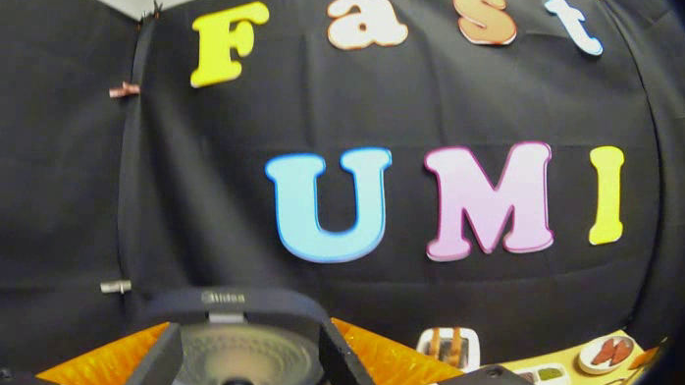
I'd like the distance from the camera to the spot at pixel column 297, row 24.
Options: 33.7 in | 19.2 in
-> 33.7 in
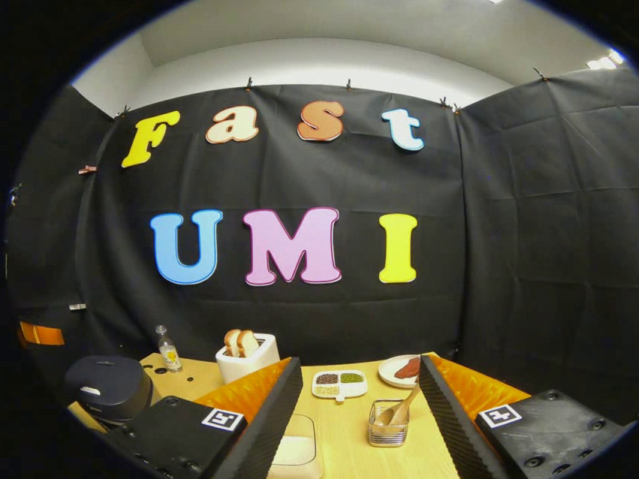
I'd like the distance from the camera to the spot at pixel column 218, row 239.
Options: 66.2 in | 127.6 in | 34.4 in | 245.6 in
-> 34.4 in
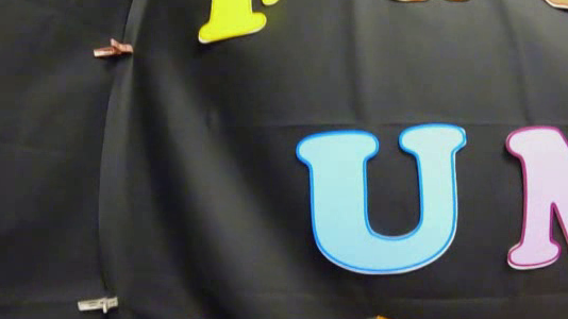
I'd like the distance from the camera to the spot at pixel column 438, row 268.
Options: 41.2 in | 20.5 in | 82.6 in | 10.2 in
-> 20.5 in
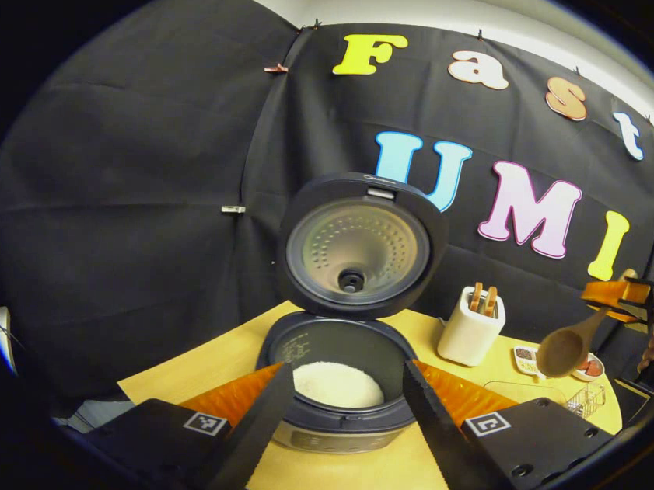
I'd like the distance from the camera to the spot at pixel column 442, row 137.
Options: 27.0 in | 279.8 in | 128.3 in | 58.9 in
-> 27.0 in
